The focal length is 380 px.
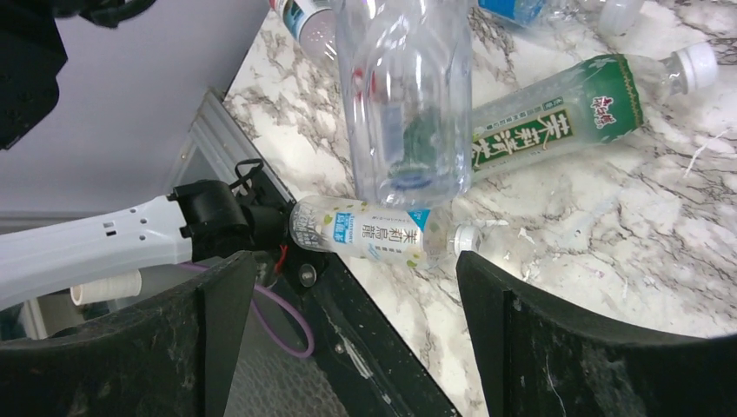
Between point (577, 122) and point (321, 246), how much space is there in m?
0.27

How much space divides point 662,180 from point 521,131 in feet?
0.38

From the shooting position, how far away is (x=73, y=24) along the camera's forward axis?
47.0cm

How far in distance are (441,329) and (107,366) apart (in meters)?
0.36

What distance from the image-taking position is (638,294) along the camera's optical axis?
296 mm

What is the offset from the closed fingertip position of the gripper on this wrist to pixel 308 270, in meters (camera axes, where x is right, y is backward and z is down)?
(-0.075, -0.343, 0.059)

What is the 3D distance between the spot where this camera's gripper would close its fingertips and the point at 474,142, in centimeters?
20.2

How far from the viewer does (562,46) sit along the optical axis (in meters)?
0.33

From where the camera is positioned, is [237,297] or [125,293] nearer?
[237,297]

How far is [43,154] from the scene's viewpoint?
0.55 metres

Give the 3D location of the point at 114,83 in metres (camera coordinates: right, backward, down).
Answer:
(-0.377, -0.547, -0.187)

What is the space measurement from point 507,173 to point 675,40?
0.517 ft

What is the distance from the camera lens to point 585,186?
1.046 ft

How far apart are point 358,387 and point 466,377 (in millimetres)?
140

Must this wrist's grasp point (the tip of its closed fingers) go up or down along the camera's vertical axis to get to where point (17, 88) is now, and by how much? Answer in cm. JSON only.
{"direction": "up", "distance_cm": 8.2}

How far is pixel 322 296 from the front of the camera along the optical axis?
486 millimetres

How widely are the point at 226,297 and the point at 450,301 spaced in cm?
30.4

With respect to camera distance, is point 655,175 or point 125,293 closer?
point 655,175

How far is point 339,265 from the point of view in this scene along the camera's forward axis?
1.547ft

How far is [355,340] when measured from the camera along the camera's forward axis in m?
0.46

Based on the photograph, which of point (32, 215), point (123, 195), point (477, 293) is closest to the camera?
point (477, 293)

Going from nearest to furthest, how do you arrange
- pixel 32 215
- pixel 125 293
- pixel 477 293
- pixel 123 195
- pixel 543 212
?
pixel 477 293
pixel 543 212
pixel 32 215
pixel 123 195
pixel 125 293

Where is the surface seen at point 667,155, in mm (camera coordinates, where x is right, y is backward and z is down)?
(228, -287, -43)

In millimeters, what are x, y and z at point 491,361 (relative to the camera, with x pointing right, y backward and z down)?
(35, -110, 44)

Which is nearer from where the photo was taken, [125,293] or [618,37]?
[618,37]

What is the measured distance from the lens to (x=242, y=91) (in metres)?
0.59

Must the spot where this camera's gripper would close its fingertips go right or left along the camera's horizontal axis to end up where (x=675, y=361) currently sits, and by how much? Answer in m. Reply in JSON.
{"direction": "right", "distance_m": 0.044}
